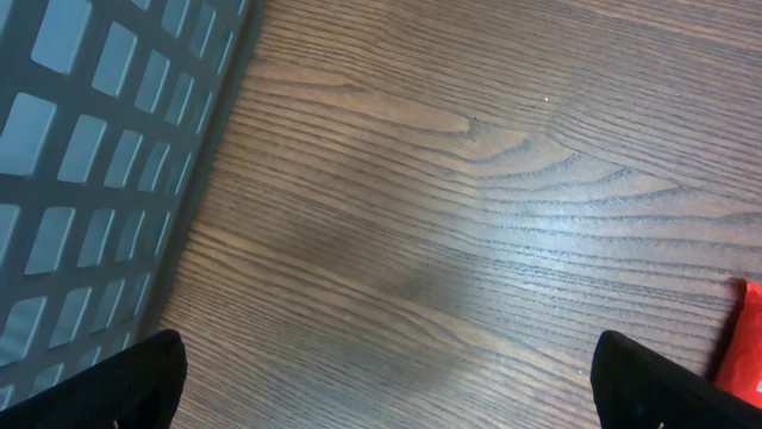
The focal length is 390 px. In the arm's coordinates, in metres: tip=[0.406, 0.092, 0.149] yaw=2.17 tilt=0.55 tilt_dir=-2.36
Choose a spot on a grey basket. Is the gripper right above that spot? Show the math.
Grey basket: pixel (123, 67)
Spot straight below the gripper: (407, 287)
Offset right in the image ≈ -0.104 m
Offset up in the image ≈ 0.093 m
Image right, in the arm's axes = (cos(yaw), sin(yaw)) = (cos(2.17), sin(2.17)) = (-0.564, 0.826)
Image up, in the arm's axes = (-sin(yaw), cos(yaw)) = (-0.826, -0.564)
Move = offset right * image right + offset up * image up = -0.104 * (-0.564, 0.826) + 0.093 * (-0.826, -0.564) = (-0.018, -0.138) m
Target = tip + move = (0.406, 0.092) + (-0.018, -0.138) = (0.388, -0.046) m
Length of the move = sqrt((-0.018)^2 + (-0.138)^2) = 0.139 m
Lined up (within 0.02 m)? 0.139 >= 0.02, so no
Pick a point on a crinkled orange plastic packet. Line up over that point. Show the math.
Crinkled orange plastic packet: pixel (739, 375)
Spot straight below the gripper: (407, 287)
Offset right in the image ≈ 0.181 m
Offset up in the image ≈ -0.041 m
Image right, in the arm's axes = (cos(yaw), sin(yaw)) = (cos(2.17), sin(2.17)) = (-0.564, 0.826)
Image up, in the arm's axes = (-sin(yaw), cos(yaw)) = (-0.826, -0.564)
Move = offset right * image right + offset up * image up = 0.181 * (-0.564, 0.826) + (-0.041) * (-0.826, -0.564) = (-0.068, 0.173) m
Target = tip + move = (0.406, 0.092) + (-0.068, 0.173) = (0.338, 0.265) m
Length of the move = sqrt((-0.068)^2 + 0.173^2) = 0.186 m
Lined up before the move (within 0.02 m)? 0.186 >= 0.02, so no
